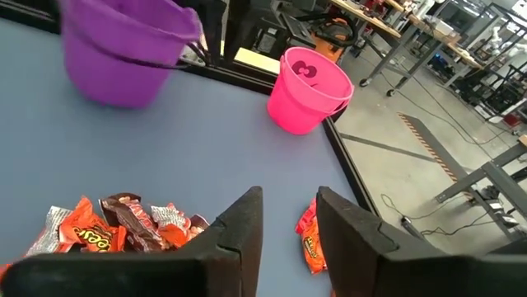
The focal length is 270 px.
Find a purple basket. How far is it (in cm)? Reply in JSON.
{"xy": [142, 29], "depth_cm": 27.4}
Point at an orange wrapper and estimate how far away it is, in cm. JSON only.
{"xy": [85, 229], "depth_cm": 22.6}
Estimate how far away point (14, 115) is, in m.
0.297
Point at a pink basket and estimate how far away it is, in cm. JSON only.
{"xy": [311, 94], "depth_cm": 44.6}
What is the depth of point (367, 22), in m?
3.149
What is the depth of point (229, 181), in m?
0.377
